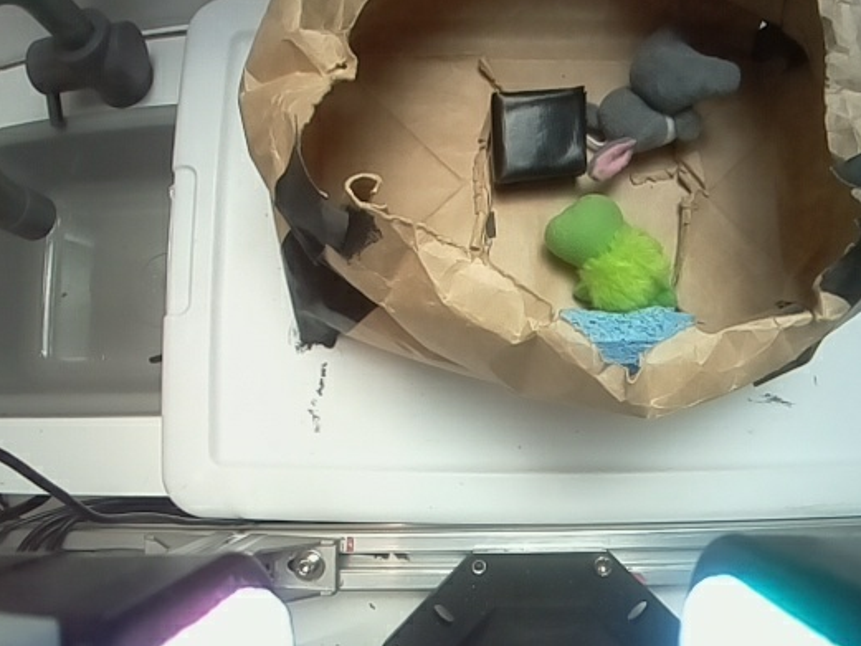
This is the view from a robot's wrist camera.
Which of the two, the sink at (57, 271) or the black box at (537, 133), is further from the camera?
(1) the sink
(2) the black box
(1) the sink
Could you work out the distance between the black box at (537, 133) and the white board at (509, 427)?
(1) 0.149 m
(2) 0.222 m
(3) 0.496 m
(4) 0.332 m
(1) 0.149 m
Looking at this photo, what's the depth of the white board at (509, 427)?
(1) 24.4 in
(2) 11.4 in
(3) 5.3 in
(2) 11.4 in
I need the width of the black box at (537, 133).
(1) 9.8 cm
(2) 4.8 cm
(2) 4.8 cm
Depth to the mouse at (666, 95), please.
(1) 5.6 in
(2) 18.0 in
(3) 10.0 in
(3) 10.0 in
